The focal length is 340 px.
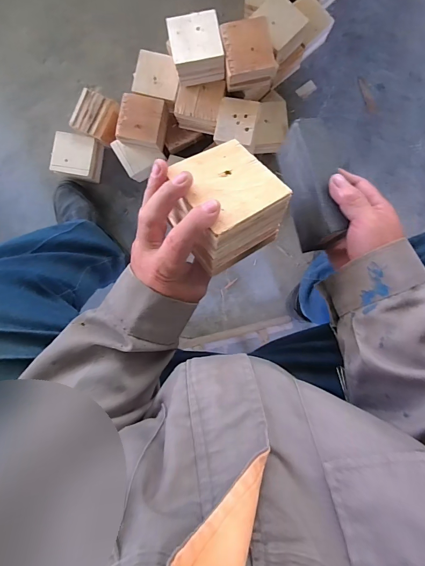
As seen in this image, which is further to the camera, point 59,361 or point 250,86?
point 250,86

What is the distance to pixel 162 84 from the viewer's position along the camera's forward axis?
2.136 ft

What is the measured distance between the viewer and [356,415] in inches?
10.12

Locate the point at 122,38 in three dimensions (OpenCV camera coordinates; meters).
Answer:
(-0.233, -0.642, 0.810)

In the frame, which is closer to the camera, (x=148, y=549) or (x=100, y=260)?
(x=148, y=549)

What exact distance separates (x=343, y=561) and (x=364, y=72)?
925 millimetres

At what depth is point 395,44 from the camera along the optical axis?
746 mm

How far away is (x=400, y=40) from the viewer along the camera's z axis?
2.442 ft

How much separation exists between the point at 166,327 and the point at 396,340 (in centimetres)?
22.6

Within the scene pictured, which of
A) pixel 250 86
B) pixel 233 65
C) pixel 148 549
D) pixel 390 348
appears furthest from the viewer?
pixel 250 86

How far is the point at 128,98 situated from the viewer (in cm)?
66.1

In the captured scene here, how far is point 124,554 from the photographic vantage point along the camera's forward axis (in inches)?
7.95

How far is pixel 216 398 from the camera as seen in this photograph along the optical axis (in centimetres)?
28.9

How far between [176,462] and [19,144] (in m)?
0.877

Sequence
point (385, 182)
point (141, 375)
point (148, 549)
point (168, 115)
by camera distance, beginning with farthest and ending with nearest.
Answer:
point (385, 182)
point (168, 115)
point (141, 375)
point (148, 549)

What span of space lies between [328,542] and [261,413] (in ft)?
0.280

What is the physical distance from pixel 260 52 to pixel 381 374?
0.558 meters

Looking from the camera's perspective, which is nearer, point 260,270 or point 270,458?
point 270,458

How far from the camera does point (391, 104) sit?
0.758 metres

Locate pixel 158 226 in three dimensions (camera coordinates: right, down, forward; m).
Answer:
(-0.048, -0.055, 0.301)

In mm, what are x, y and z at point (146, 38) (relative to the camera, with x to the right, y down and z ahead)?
(-167, -635, 799)

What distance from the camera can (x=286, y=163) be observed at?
0.410 m

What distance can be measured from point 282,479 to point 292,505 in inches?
0.64
